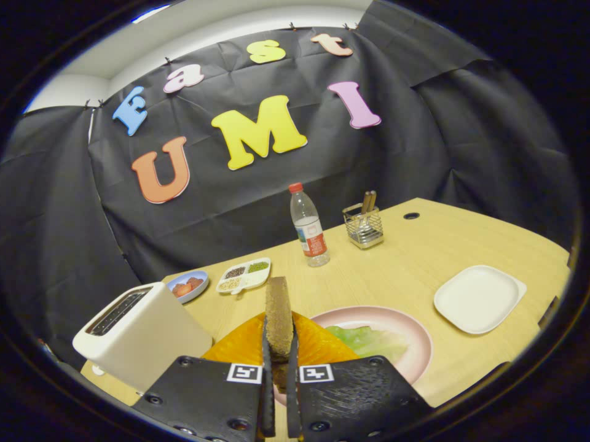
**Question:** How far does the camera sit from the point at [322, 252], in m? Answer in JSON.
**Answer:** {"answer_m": 0.488}

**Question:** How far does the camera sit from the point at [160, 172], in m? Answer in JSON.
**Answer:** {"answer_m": 0.745}

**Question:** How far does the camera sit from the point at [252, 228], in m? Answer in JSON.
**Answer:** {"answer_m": 0.853}

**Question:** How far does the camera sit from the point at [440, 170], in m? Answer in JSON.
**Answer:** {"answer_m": 0.793}

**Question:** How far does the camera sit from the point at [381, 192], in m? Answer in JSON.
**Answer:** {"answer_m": 0.867}

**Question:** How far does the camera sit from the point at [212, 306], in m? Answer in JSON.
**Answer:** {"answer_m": 0.432}

